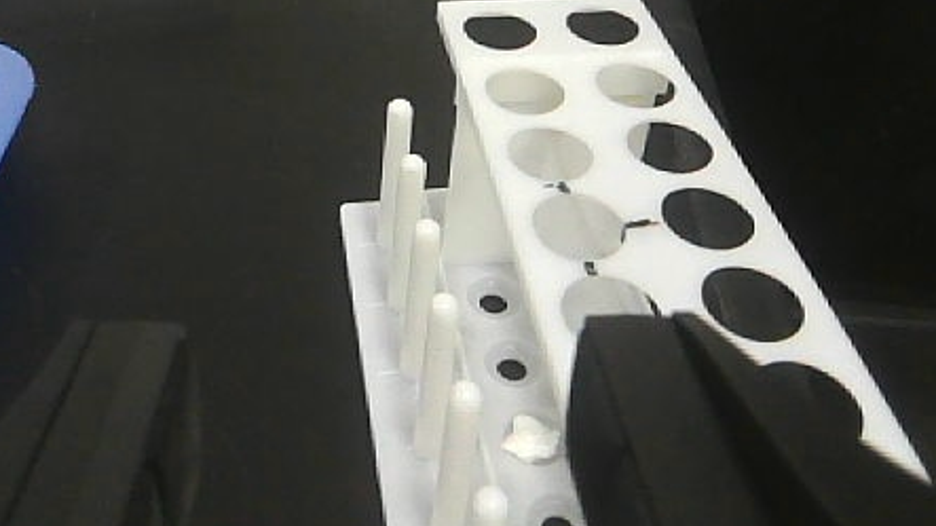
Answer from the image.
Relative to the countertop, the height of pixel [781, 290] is 9.5 cm.
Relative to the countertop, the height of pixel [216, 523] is 0.0 cm.
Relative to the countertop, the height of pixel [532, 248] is 9.5 cm.
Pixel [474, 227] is 2.8 cm above the countertop.
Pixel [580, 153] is 9.4 cm above the countertop.
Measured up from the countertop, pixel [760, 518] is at 20.5 cm.
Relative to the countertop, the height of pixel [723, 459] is 20.3 cm.
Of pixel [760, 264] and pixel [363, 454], pixel [760, 264] is higher.
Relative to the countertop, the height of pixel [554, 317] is 9.5 cm.
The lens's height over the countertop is 28.2 cm.
